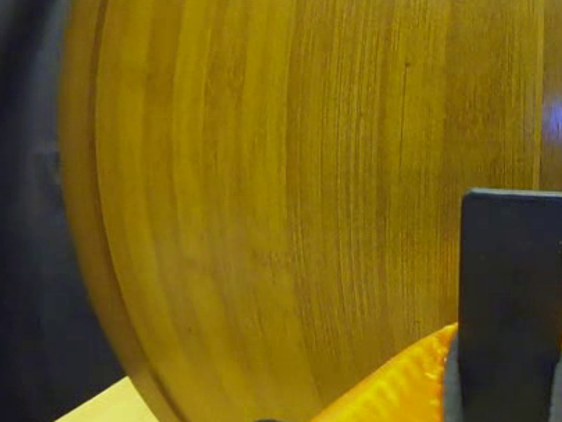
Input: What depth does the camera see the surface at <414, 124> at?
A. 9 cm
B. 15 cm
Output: B. 15 cm
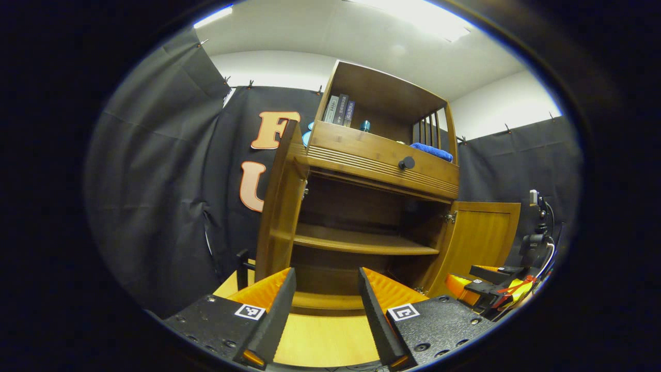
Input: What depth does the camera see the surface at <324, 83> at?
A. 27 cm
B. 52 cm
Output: B. 52 cm
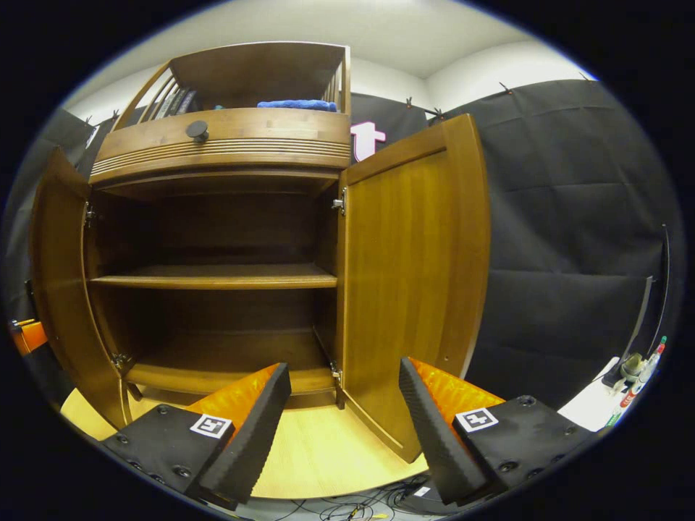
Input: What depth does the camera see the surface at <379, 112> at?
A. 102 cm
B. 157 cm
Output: A. 102 cm
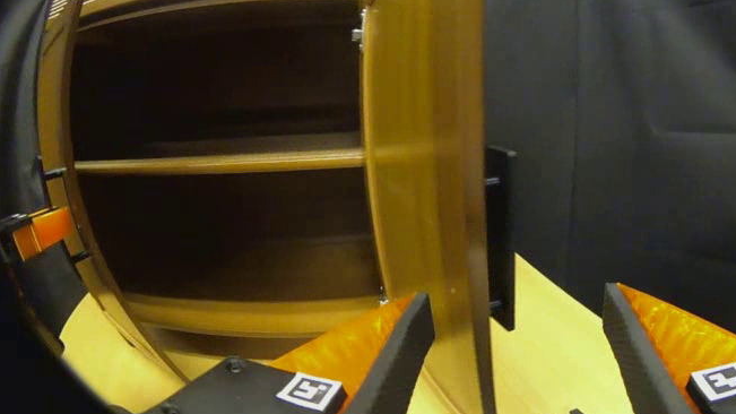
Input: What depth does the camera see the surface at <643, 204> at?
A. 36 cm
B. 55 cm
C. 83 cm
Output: C. 83 cm
